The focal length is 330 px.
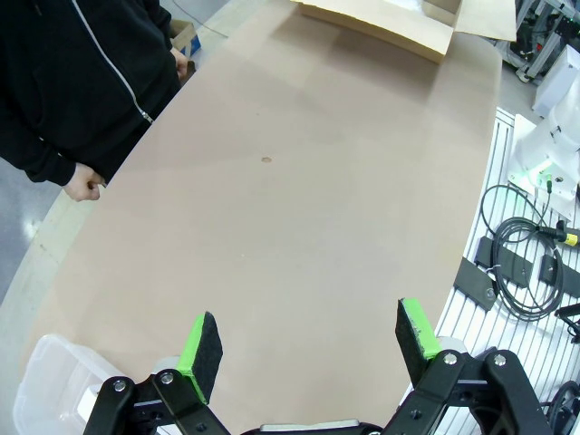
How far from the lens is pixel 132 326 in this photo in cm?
45.1

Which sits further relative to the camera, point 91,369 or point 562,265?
point 562,265

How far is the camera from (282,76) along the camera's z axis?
597 millimetres

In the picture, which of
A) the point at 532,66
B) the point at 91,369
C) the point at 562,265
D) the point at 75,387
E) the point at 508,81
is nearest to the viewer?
the point at 91,369

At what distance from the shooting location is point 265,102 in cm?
57.6

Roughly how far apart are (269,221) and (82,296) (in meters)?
0.34

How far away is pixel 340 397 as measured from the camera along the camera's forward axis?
41.2cm

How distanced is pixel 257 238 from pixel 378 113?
31.3 cm

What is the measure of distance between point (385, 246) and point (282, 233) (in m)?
0.16

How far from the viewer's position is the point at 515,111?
1.66 metres

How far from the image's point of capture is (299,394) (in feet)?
1.36

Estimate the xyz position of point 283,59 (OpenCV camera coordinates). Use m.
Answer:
(-0.012, -0.329, 0.613)

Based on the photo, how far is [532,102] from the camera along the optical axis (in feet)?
5.49

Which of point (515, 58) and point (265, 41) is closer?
point (265, 41)

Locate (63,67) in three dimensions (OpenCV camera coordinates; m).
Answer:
(-0.374, -0.255, 0.411)

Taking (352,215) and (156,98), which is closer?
(352,215)

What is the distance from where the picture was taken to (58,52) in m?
0.38

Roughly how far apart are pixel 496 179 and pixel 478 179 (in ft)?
0.75

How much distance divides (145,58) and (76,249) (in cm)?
38.0

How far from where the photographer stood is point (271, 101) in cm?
57.7

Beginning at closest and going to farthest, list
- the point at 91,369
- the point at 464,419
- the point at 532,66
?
the point at 91,369 → the point at 464,419 → the point at 532,66

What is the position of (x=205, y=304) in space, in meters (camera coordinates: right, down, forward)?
(-0.123, 0.122, 0.462)

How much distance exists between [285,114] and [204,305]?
351 millimetres
